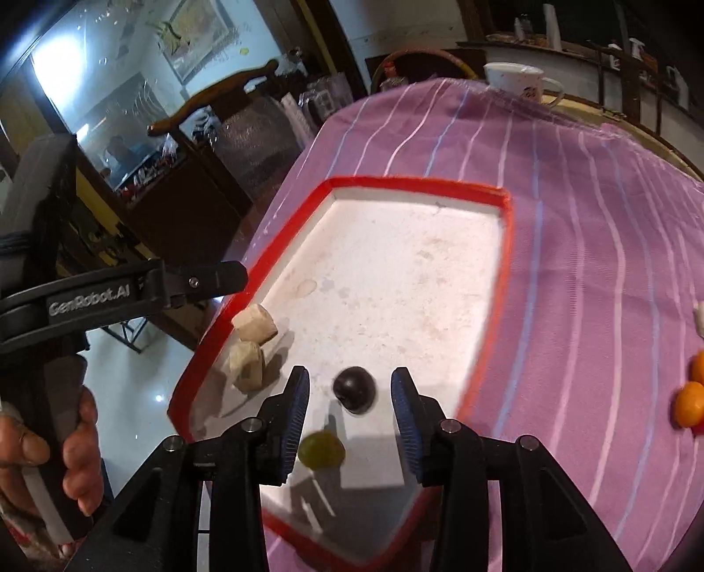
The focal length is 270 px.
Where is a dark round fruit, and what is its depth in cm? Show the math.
Location: (354, 387)
Edges: (341, 404), (371, 374)
Apparent span = √((371 - 341)² + (404 - 374)²) = 42 px
Real span ≈ 2.6 cm
Distance from the camera = focal length × real span / apparent span = 270 × 2.6 / 42 = 16.7 cm
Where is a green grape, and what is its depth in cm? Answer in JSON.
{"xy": [321, 449], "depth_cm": 13.9}
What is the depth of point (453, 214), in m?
0.23
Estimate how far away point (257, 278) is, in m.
0.25
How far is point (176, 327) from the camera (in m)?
1.17
